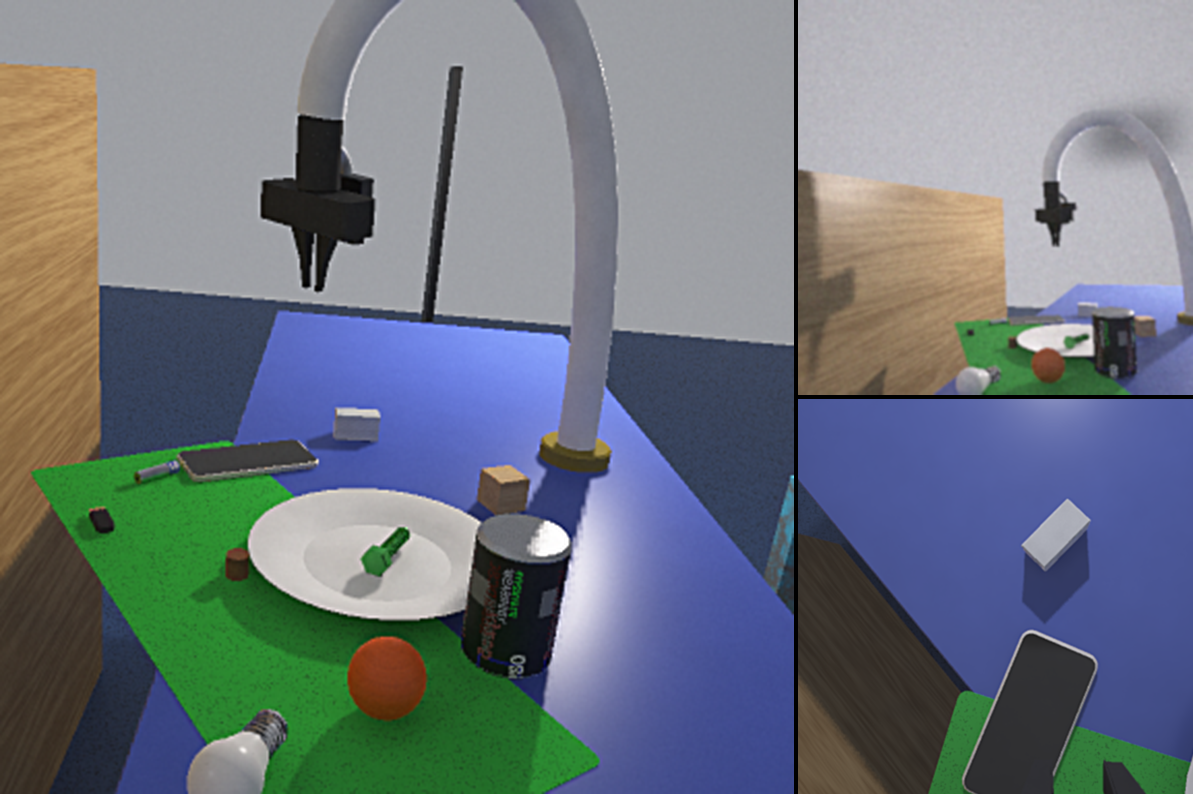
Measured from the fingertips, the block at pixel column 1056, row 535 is 0.201 meters away.
